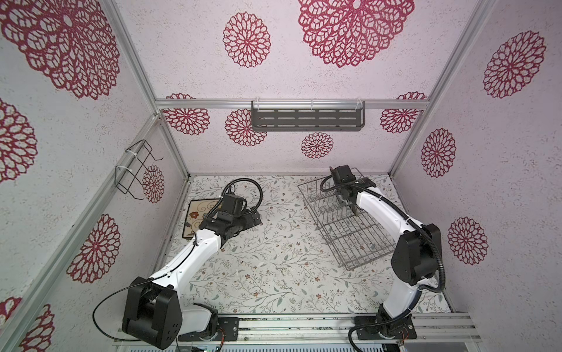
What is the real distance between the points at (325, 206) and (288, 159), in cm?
33.4
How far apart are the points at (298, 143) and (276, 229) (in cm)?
45.9
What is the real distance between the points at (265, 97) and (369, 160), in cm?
67.7
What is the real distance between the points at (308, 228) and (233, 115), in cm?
62.6
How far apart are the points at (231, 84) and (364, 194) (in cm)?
68.8
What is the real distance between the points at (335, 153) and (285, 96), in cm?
42.3
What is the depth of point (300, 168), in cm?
125.2
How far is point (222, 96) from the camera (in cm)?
93.1
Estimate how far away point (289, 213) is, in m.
1.072
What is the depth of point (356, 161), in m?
1.232
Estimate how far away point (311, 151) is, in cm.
118.1
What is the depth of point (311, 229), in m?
1.017
